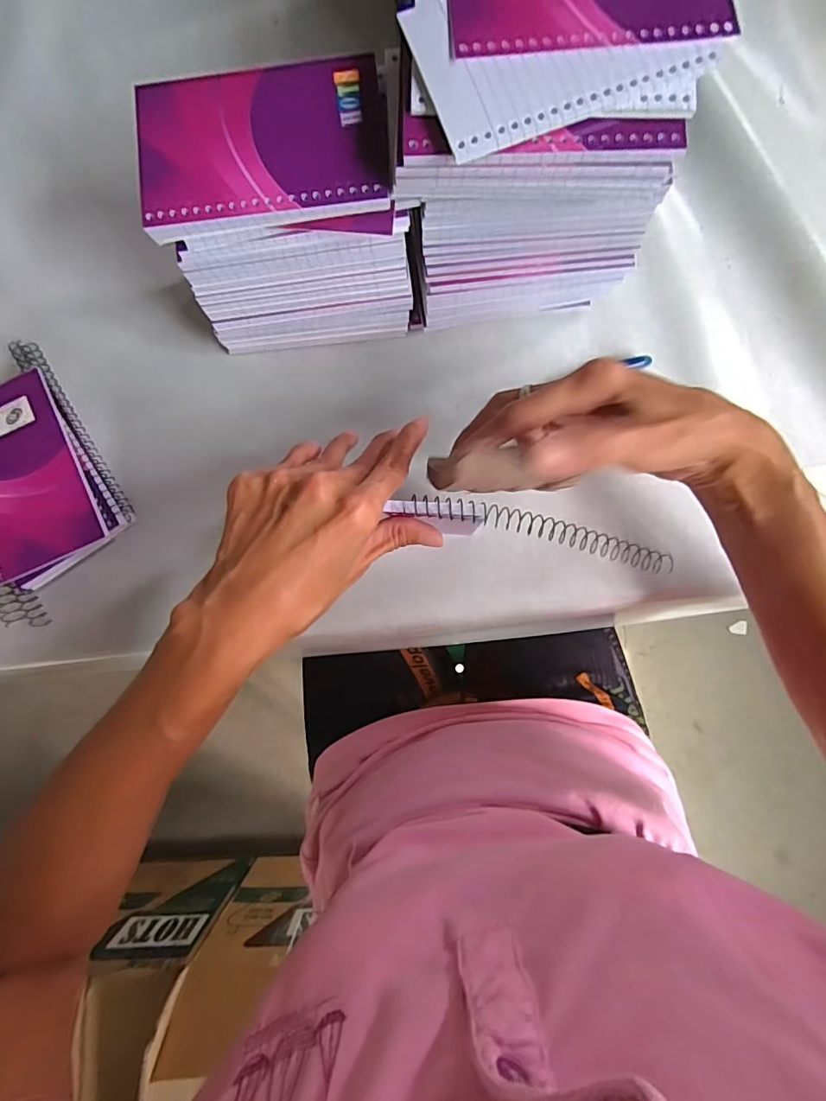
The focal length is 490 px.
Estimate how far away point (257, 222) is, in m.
0.267
